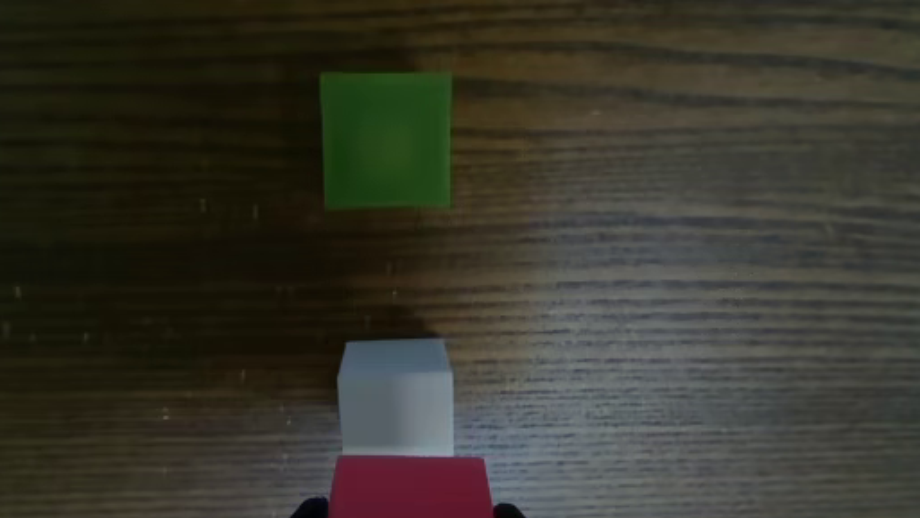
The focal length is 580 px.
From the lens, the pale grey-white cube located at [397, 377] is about 13.4 cm away.
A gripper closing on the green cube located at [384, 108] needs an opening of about 2.5 cm.
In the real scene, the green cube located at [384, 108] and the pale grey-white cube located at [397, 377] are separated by 5.8 cm, point to point.
